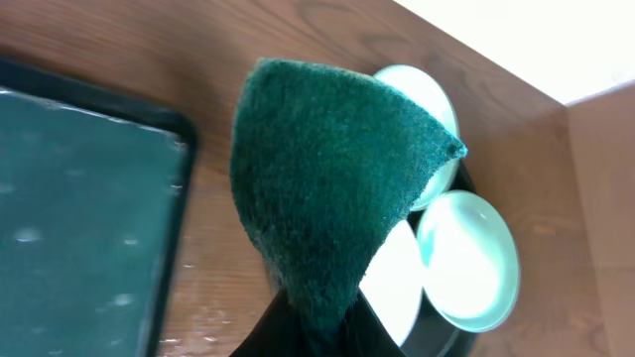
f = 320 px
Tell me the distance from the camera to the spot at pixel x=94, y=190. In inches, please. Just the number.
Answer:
10
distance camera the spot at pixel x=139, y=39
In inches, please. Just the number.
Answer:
12
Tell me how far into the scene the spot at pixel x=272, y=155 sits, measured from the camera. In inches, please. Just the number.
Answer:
3
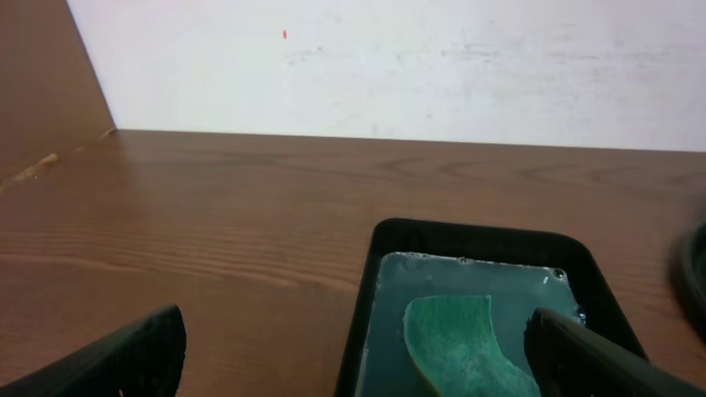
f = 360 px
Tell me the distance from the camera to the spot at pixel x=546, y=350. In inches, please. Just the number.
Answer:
3
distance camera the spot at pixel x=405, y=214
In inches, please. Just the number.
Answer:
17
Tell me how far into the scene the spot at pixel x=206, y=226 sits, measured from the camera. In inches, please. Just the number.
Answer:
16
